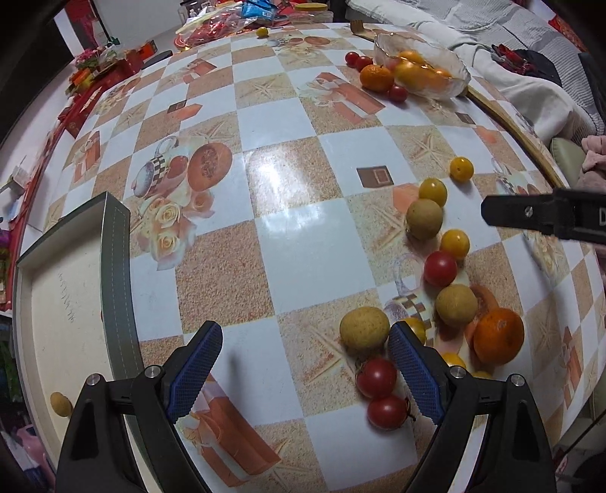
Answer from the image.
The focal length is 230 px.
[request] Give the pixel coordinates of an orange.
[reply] (x=497, y=335)
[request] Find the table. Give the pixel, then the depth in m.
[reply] (x=311, y=242), 0.150 m
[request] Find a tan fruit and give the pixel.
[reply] (x=364, y=328)
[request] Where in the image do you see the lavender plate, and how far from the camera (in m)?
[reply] no lavender plate in view
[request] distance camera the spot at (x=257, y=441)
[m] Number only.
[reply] 0.112
